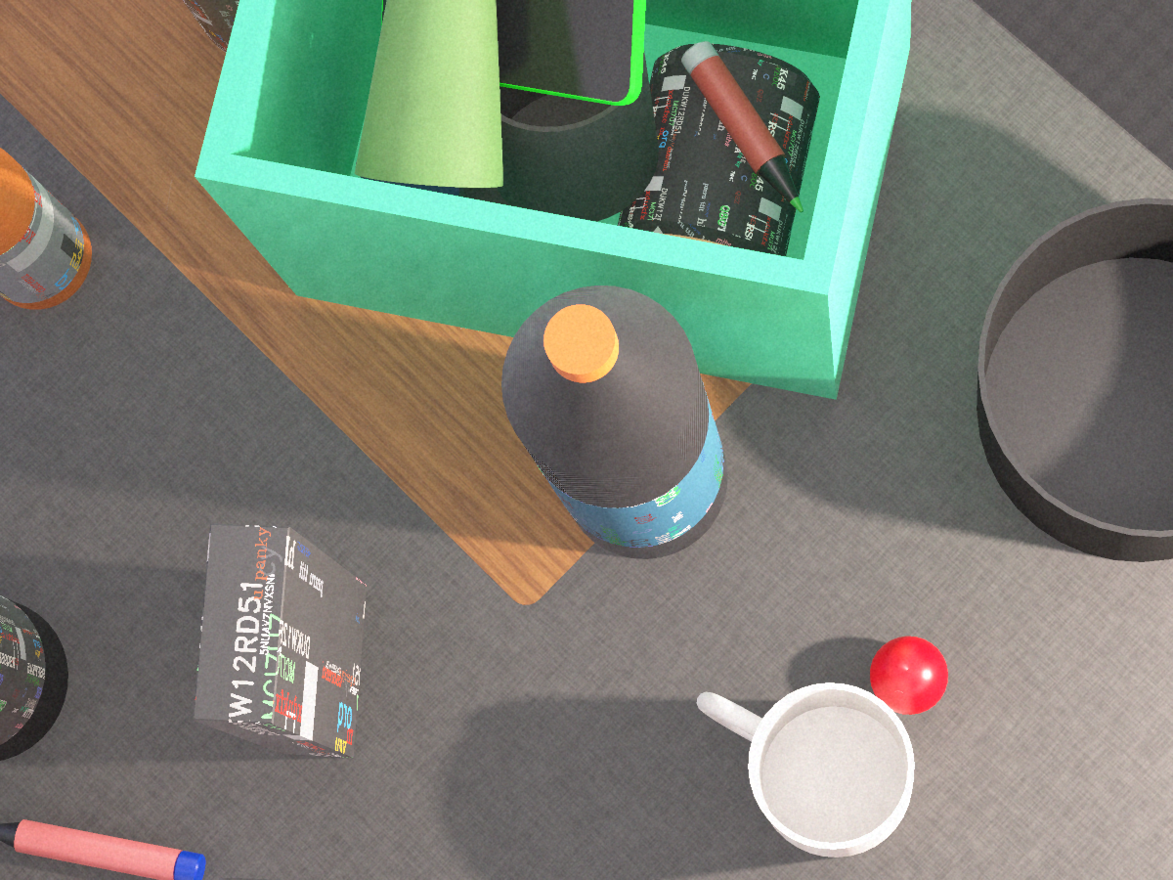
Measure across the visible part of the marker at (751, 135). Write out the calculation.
True size ≈ 10.2 cm
Endpoints: (692, 47), (802, 211)
Size in the image = sqrt((802 - 692)^2 + (211 - 47)^2) = 197 px
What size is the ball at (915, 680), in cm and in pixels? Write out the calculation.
True size ≈ 3.9 cm
Endpoints: (881, 647), (937, 702)
Size in the image = sqrt((937 - 881)^2 + (702 - 647)^2) = 78 px
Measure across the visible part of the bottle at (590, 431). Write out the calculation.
True size ≈ 8.4 cm
Endpoints: (528, 451), (705, 396)
Size in the image = sqrt((705 - 528)^2 + (451 - 396)^2) = 185 px
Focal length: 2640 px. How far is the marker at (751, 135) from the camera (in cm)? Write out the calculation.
Distance = focal length * true size / size in the image = 2640 * 10.2 / 197 = 136.7 cm
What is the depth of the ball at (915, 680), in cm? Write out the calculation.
Distance = focal length * true size / size in the image = 2640 * 3.9 / 78 = 132.0 cm
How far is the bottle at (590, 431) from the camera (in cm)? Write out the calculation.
Distance = focal length * true size / size in the image = 2640 * 8.4 / 185 = 119.9 cm
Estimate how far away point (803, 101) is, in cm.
136.2
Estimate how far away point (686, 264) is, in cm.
119.6
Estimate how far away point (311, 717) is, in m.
1.29
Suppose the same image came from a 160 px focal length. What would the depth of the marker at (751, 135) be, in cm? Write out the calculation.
Distance = focal length * true size / size in the image = 160 * 10.2 / 197 = 8.3 cm
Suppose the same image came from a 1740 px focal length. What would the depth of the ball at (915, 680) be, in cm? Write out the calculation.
Distance = focal length * true size / size in the image = 1740 * 3.9 / 78 = 87.0 cm
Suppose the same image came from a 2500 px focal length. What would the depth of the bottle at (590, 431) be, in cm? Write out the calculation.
Distance = focal length * true size / size in the image = 2500 * 8.4 / 185 = 113.5 cm
